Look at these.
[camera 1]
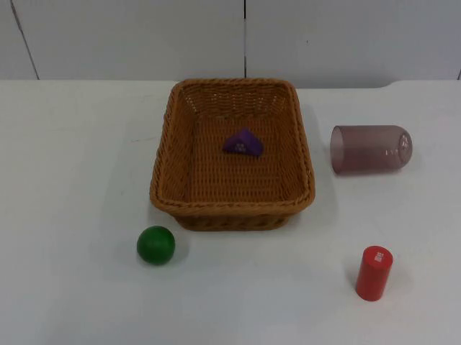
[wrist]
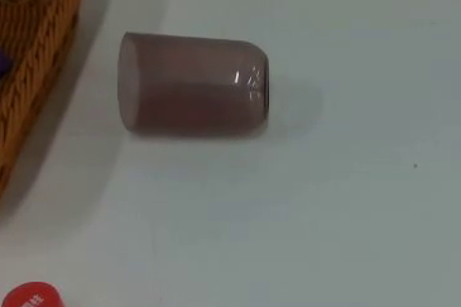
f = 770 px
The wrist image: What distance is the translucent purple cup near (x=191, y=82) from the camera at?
Depth: 51.5 cm.
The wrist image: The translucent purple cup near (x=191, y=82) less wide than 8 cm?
No
